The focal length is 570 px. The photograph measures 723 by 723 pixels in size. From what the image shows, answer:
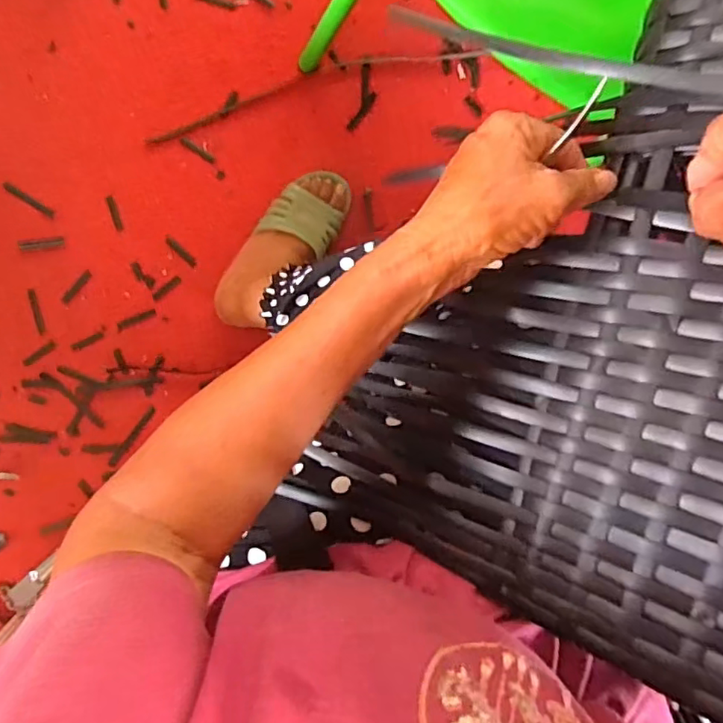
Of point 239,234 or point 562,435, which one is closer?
point 562,435

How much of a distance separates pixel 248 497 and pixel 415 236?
6.11 inches

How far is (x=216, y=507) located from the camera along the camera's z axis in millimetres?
275

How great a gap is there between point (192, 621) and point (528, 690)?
14.6cm

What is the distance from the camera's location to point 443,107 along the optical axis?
2.578ft

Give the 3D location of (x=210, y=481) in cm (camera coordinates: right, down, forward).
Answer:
(-7.6, 5.8, 27.1)

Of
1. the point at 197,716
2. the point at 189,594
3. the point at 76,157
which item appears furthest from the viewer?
the point at 76,157

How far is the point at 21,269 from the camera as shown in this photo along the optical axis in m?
0.664

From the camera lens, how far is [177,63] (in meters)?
0.699

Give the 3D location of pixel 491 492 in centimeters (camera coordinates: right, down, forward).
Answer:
(6.9, 7.5, 35.4)

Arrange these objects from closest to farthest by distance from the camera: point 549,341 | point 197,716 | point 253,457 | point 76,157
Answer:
point 197,716
point 253,457
point 549,341
point 76,157

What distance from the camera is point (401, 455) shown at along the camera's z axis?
0.396m

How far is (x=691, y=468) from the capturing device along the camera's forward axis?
303 mm

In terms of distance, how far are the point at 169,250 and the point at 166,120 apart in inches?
6.53

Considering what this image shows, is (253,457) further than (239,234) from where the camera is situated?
No

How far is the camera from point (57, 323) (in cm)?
68.1

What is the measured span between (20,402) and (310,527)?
501mm

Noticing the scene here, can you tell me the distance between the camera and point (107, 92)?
0.675m

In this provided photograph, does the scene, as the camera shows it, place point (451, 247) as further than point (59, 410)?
No

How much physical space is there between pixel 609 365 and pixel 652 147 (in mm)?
117

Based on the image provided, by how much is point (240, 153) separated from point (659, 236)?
0.547 m

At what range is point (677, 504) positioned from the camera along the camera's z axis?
304 mm

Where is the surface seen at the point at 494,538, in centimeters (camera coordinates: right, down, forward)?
(7.0, 10.0, 34.9)
